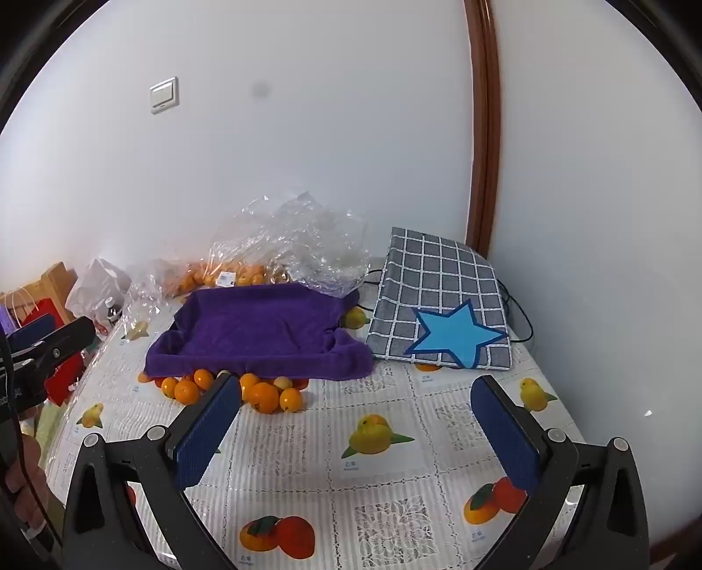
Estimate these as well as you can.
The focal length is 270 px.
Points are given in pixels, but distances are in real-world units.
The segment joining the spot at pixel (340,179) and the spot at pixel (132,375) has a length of 24.8 in.
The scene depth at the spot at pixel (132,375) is 14.4 in.
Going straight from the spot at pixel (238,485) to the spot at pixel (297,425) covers 4.5 in.
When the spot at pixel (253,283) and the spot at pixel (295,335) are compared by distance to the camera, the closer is the spot at pixel (295,335).
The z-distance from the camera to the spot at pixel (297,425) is 12.7 in.
